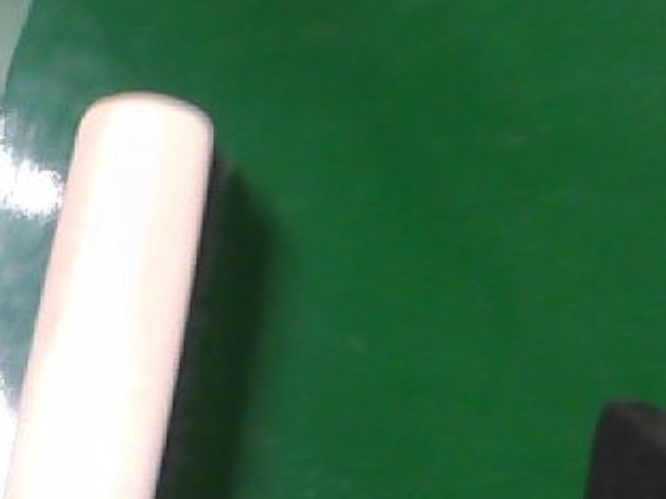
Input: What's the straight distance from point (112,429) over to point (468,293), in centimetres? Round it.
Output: 12 cm
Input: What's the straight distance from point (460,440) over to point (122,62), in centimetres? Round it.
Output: 16 cm
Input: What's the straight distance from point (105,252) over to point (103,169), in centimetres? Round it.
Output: 2 cm
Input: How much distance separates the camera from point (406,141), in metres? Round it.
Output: 0.34 m
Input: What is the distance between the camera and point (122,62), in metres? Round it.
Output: 0.35 m
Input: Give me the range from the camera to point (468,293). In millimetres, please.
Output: 332 mm
